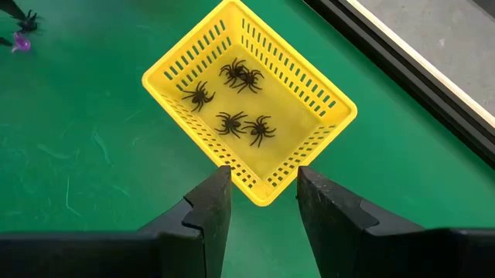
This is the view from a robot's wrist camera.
Considering only the vertical axis of the image, is the tiny purple plastic witch hat down or up from the small black plastic spider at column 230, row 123?
(1) down (2) up
2
Which way does the tiny purple plastic witch hat need to move, left or right, to be horizontally centred in the photo?
(1) left (2) right
2
Look at the yellow basket at column 312, row 111: is the small black plastic spider to its left or its right in the photo?
(1) right (2) left
2
Is advancing the gripper 2 in enough to take its fingertips past the small black plastic spider?
(1) No (2) Yes
1
Taking the tiny purple plastic witch hat as the starting point, is the yellow basket at column 312, row 111 up or down in the frame?
(1) up (2) down
2
